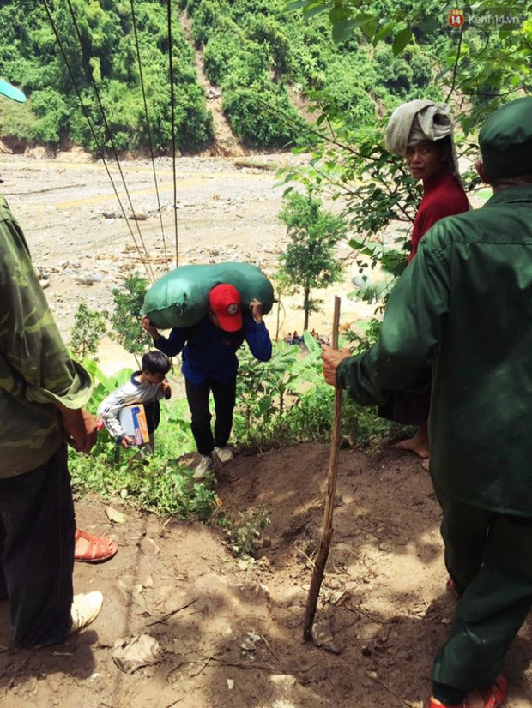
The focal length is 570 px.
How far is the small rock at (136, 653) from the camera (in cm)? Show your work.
Edges: (113, 661), (158, 642)
Actual span ~ 19.2 cm
Span in pixels = sqrt((158 - 113)**2 + (661 - 642)**2) = 49 px
Distance = focal length * actual span / span in pixels = 570 * 19.2 / 49 = 223.3 cm
